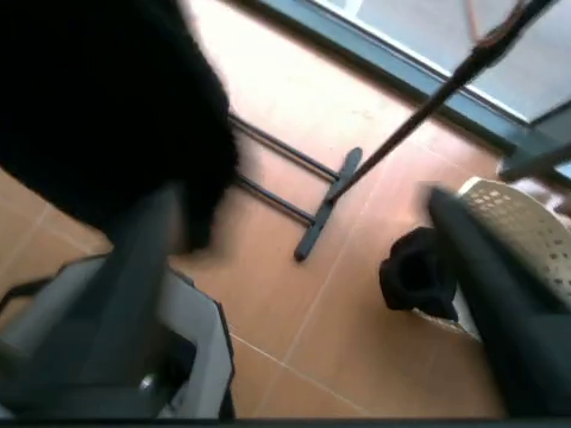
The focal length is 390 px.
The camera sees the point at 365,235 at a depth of 1.19 m.
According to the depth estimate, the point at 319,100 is 1.25 m from the camera.
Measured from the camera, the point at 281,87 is 1.24 m away.
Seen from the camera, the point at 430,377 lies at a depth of 1.16 m.
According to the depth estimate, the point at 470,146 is 1.28 m from the camera.
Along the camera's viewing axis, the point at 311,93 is 1.25 m out.
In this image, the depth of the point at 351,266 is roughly 1.17 m.
